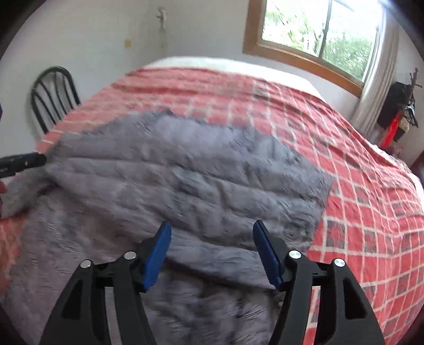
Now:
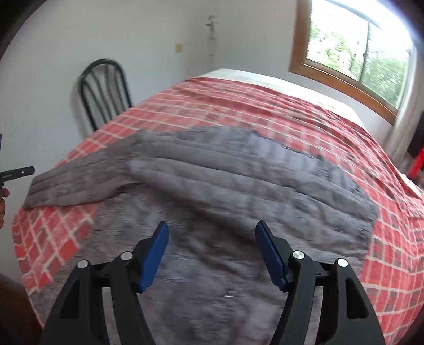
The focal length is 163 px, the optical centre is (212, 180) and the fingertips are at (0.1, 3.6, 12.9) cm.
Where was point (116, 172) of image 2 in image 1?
[39, 177]
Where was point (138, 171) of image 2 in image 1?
[50, 174]
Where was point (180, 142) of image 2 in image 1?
[85, 138]
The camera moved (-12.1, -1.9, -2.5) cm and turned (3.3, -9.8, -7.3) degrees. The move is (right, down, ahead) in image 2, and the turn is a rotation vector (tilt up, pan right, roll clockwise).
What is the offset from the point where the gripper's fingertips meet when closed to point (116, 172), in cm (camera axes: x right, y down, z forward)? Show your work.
Match in image 1: (39, 177)
Lens distortion: too large to triangulate
Depth by eye: about 25.3 cm
Right of the camera: about -17.0 cm
Down from the camera: about -1.5 cm
Offset = (right, down, depth) - fingertips = (-17.0, -1.5, 25.3) - (0.1, 3.6, 12.9) = (-17.1, -5.1, 12.4) cm
Would closing now pinch that exact spot? no
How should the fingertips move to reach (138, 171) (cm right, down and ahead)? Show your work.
Match in image 1: (50, 174)
Lens distortion: too large to triangulate
Depth by eye: about 24.7 cm
Right of the camera: about -12.0 cm
Down from the camera: about -1.5 cm
Offset = (right, down, depth) - fingertips = (-12.0, -1.5, 24.7) - (0.1, 3.6, 12.9) = (-12.1, -5.1, 11.8) cm
Would closing now pinch that exact spot? no
